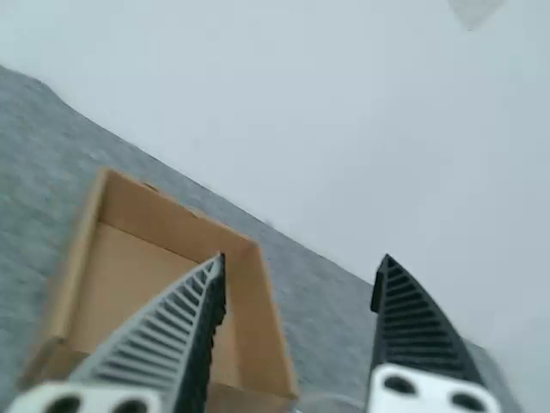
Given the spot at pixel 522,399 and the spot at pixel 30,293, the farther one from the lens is the spot at pixel 522,399.
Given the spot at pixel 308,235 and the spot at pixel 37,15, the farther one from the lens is the spot at pixel 308,235.
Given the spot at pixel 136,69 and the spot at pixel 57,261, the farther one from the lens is the spot at pixel 136,69.
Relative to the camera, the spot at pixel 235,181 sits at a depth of 23.4 in.
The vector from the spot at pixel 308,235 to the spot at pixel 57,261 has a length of 16.3 in.
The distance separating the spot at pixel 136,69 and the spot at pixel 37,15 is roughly 4.8 in.
